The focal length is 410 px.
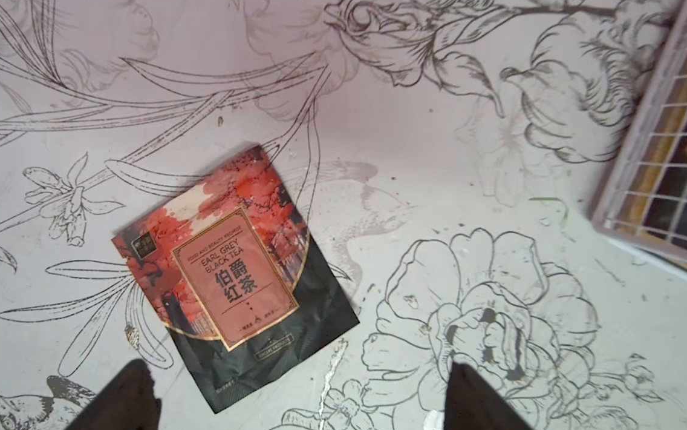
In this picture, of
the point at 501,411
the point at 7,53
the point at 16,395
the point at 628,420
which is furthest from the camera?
the point at 628,420

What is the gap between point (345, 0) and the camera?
0.569 ft

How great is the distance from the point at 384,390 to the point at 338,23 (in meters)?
0.159

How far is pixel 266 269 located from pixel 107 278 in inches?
2.85

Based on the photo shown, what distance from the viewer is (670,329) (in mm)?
215

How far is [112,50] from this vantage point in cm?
16.4

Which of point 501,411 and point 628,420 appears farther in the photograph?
point 628,420

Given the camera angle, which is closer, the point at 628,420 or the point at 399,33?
the point at 399,33

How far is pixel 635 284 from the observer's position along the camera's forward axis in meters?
0.210

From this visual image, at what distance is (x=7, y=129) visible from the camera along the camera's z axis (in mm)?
164

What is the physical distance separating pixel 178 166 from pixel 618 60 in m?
0.207

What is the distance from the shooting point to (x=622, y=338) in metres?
0.213

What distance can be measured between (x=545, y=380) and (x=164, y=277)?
18.1cm

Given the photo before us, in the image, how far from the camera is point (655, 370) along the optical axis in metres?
0.217

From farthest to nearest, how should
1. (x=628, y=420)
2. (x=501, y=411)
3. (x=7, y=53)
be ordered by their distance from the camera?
(x=628, y=420)
(x=7, y=53)
(x=501, y=411)

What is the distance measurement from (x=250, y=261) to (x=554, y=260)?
140mm

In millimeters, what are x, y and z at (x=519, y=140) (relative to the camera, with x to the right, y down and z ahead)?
(79, -33, 193)

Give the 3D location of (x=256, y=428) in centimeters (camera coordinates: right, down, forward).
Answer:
(-4.1, 9.0, 19.8)

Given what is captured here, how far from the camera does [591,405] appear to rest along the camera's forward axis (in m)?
0.216

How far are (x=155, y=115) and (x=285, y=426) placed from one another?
14.5 centimetres

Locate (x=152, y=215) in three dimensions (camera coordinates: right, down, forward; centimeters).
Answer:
(-8.5, 0.0, 17.4)

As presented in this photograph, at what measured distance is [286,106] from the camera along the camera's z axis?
0.177m

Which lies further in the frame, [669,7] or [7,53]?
[669,7]
